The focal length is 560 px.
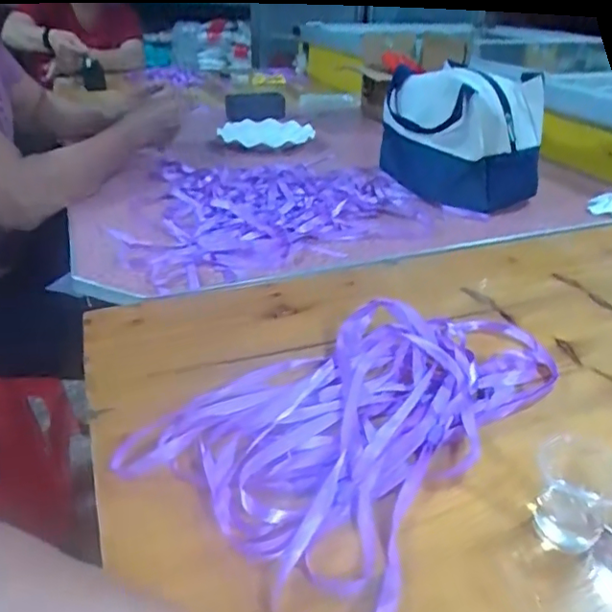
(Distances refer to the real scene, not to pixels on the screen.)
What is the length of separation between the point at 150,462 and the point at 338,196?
1.684 ft

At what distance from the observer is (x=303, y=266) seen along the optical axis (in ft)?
2.072

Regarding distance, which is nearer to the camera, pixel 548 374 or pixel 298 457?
pixel 298 457

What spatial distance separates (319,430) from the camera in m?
0.385

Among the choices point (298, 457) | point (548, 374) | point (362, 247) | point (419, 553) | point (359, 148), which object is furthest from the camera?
point (359, 148)

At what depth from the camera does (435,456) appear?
0.381 meters

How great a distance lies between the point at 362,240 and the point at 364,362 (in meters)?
0.257

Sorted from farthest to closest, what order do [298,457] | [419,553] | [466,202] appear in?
[466,202]
[298,457]
[419,553]

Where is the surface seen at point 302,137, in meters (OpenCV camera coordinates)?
(-0.006, -0.318, 1.051)

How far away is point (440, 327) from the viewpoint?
1.660ft

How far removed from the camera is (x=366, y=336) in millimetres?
492

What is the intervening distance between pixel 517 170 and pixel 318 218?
0.293 meters

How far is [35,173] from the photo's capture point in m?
0.812

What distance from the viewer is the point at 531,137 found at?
76.8 cm

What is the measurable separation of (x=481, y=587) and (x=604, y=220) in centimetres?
64.6

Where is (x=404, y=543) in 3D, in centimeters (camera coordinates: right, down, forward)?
(5.7, 13.8, 32.3)

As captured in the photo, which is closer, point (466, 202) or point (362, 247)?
point (362, 247)

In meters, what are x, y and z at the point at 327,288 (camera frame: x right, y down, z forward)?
(0.023, -0.019, 0.597)

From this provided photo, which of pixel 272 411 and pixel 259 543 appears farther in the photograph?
pixel 272 411

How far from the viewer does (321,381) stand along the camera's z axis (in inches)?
17.17

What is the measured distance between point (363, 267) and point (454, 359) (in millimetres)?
219

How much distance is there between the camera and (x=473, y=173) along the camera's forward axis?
75.7 cm

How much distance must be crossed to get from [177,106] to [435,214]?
1.912 ft
